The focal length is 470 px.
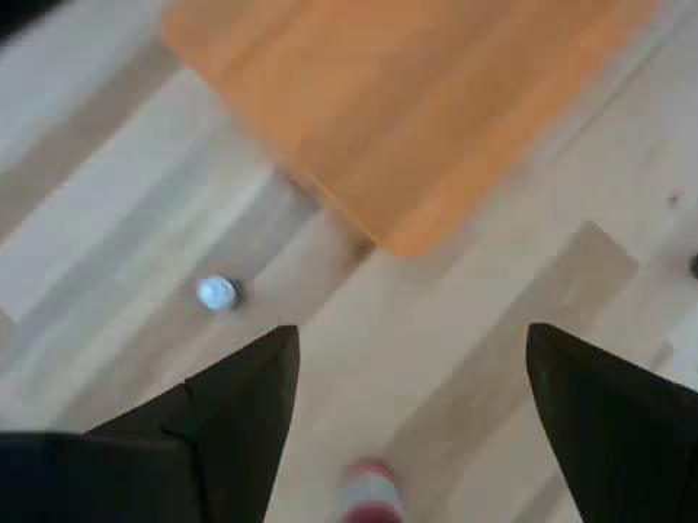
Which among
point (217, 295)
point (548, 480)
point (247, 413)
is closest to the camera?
point (247, 413)

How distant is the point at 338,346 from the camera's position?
31.0cm

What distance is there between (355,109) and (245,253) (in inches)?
4.76

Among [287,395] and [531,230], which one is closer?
[287,395]

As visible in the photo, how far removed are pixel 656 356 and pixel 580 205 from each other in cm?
11.6

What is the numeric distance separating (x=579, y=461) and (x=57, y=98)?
14.28 inches

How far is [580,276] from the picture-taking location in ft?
1.023

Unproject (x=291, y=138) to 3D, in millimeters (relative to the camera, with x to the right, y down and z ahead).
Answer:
(-38, -82, 316)

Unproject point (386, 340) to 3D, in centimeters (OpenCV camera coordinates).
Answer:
(2.5, 5.2, 31.0)

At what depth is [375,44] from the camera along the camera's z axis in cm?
32.0

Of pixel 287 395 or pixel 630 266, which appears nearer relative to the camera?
pixel 287 395

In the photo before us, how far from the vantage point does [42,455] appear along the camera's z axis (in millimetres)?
37

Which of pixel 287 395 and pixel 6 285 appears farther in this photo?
pixel 6 285

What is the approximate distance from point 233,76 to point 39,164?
13.9 centimetres

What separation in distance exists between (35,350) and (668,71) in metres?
0.469

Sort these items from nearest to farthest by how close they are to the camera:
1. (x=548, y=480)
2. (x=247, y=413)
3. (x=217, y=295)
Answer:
(x=247, y=413), (x=217, y=295), (x=548, y=480)

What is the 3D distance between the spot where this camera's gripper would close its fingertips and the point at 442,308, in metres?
0.208

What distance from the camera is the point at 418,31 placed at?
0.321 meters

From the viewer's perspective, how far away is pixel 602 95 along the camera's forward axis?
0.321 meters

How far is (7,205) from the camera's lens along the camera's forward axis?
0.315m

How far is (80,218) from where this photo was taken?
0.314m

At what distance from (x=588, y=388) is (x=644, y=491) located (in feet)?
0.057

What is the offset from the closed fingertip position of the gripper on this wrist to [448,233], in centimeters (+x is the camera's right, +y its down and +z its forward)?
(5.1, -3.9, 20.5)

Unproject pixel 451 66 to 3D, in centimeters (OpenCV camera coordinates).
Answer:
(7.0, -13.4, 31.9)

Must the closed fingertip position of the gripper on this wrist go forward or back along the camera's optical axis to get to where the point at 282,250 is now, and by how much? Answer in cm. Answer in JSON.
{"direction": "forward", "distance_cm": 20.3}

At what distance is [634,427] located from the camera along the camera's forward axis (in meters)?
0.065

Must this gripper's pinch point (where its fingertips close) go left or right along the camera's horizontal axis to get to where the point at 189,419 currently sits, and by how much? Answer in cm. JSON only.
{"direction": "left", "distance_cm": 3.8}
